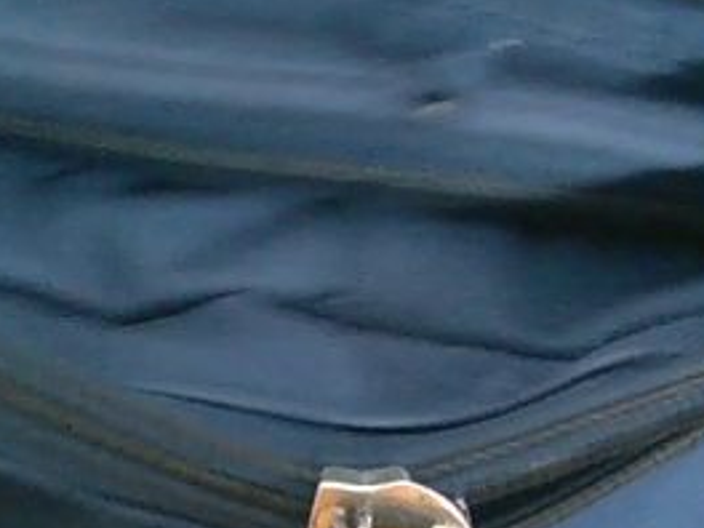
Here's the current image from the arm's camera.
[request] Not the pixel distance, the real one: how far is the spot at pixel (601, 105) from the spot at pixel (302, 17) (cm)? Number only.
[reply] 5.2
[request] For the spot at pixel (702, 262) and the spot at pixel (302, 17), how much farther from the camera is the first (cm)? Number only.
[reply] 3.7
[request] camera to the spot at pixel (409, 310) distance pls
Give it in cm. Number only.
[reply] 16.8
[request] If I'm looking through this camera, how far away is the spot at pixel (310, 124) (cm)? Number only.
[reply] 15.6
